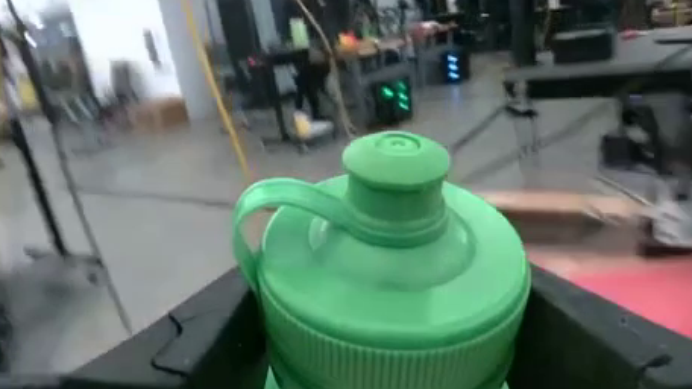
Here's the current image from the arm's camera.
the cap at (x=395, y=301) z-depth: 73 mm
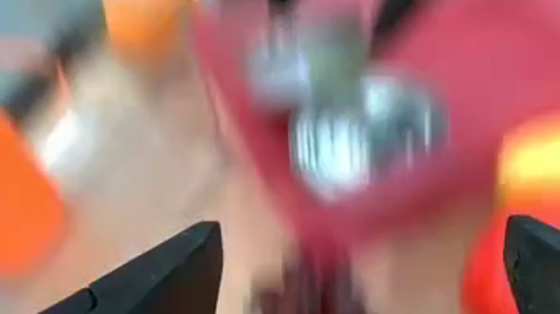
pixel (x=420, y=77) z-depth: 348 mm
